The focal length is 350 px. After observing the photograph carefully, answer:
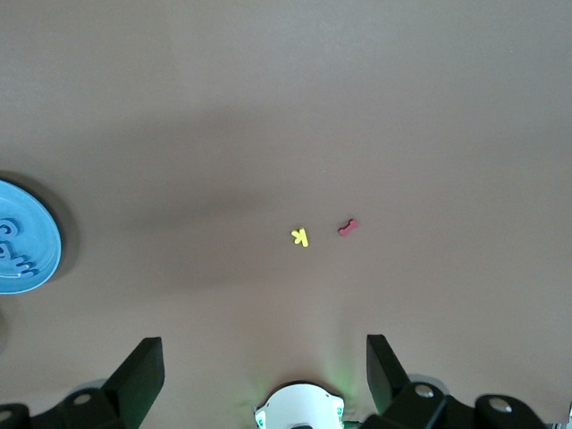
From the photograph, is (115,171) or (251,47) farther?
(115,171)

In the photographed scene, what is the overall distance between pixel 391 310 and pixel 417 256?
0.12 m

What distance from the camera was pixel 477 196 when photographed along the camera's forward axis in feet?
1.90

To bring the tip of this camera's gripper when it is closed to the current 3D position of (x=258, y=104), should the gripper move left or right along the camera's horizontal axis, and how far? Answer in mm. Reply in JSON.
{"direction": "left", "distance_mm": 31}

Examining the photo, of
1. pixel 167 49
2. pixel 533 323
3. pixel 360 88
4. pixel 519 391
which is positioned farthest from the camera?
pixel 519 391

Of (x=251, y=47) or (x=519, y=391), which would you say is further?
(x=519, y=391)

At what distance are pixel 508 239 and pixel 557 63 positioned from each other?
290 mm

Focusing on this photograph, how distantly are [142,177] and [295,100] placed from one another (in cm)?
25.7

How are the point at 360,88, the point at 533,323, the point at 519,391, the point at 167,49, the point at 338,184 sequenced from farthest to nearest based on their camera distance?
the point at 519,391 > the point at 533,323 > the point at 338,184 > the point at 360,88 > the point at 167,49

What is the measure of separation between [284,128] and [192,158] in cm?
14.5

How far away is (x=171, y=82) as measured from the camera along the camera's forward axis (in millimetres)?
477

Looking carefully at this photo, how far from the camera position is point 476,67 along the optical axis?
0.50m

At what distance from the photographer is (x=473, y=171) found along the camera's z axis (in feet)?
1.84

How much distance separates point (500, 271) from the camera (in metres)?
0.64

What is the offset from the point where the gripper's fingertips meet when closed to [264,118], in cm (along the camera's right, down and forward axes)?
(-2.3, -20.2, 34.1)

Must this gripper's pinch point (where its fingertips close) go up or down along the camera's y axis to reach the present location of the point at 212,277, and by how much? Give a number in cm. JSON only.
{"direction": "down", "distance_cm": 4.7}

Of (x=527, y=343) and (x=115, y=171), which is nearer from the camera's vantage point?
(x=115, y=171)

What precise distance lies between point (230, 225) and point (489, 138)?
0.43m

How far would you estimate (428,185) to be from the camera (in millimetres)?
565

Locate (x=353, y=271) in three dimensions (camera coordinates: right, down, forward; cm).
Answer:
(11.7, 9.9, 61.9)

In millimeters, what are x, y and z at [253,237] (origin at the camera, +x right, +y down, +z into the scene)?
(-58, 36, 578)

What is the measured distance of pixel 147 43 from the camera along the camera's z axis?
1.497 feet

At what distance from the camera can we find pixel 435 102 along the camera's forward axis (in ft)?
1.68

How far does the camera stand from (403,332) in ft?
2.24

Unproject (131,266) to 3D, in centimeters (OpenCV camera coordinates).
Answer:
(-26.4, 8.6, 58.3)

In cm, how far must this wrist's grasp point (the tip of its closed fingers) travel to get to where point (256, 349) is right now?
54.8

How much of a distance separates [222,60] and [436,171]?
367 millimetres
